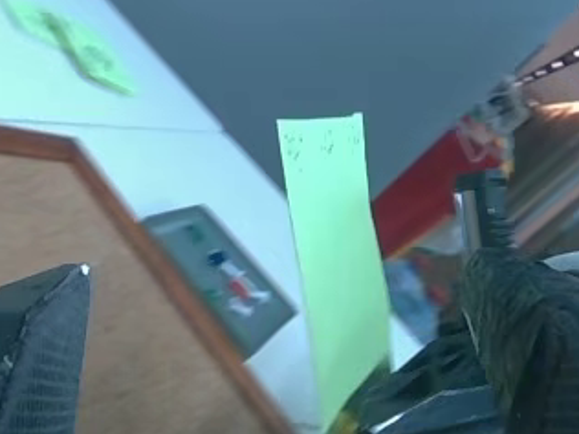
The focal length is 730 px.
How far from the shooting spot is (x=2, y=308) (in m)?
0.077

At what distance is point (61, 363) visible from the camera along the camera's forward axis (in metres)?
0.085

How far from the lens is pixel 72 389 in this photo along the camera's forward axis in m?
0.092

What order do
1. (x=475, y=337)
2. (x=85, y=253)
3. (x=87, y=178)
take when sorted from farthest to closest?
(x=87, y=178)
(x=85, y=253)
(x=475, y=337)

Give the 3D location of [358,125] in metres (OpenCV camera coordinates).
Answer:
(0.017, -0.023, 0.184)

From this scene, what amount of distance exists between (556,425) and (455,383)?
7.2 centimetres

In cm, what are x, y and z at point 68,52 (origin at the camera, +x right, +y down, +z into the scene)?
(-15.7, -11.7, 49.7)

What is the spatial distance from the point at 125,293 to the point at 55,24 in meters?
0.284

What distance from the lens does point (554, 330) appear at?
0.263 feet

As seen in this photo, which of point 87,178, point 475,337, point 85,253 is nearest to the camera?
point 475,337

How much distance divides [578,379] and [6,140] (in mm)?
291

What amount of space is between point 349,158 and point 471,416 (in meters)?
0.066

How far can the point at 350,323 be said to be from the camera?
15.9cm

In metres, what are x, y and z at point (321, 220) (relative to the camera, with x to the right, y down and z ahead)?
(0.007, 0.001, 0.155)

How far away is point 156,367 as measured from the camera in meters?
0.279

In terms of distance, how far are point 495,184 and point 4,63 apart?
0.999ft

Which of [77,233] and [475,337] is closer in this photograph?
[475,337]

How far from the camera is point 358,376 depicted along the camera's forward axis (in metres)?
0.154

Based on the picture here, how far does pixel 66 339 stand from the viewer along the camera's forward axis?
0.293 ft

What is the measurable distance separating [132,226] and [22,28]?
20.7cm

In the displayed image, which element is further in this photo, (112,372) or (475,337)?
(112,372)

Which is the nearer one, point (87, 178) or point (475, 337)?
point (475, 337)

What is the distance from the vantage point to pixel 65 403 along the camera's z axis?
3.41 inches
